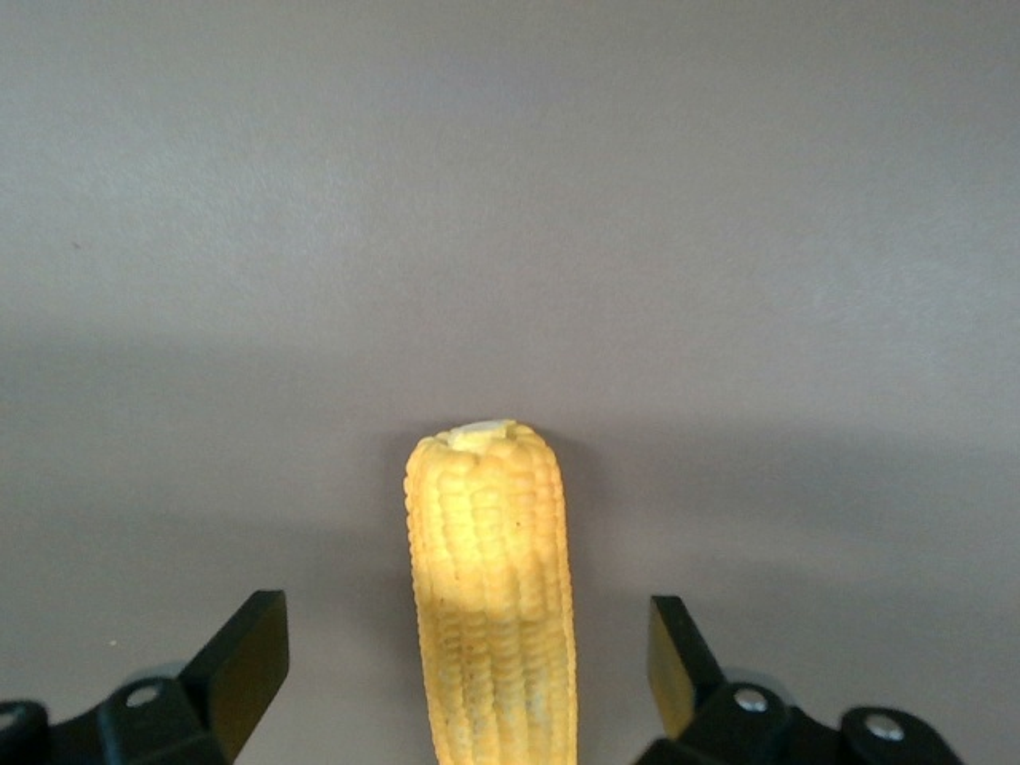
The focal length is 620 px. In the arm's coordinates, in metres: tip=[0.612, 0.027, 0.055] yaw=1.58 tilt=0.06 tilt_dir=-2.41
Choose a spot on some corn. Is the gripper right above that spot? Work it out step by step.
Corn: pixel (491, 574)
Spot straight below the gripper: (478, 587)
Error right in the image ≈ 0.004 m
Error up in the image ≈ 0.004 m
Image right, in the arm's axes = (cos(yaw), sin(yaw)) = (cos(1.58), sin(1.58)) = (-0.009, 1.000)
Image up, in the arm's axes = (-sin(yaw), cos(yaw)) = (-1.000, -0.009)
Move = error right × image right + error up × image up = 0.004 × (-0.009, 1.000) + 0.004 × (-1.000, -0.009) = (-0.004, 0.004) m
New position = tip + move = (0.612, 0.027) + (-0.004, 0.004) = (0.608, 0.031) m
Length of the move = √((-0.004)² + 0.004²) = 0.006 m
Lined up (within 0.02 m)? 0.006 < 0.02, so yes
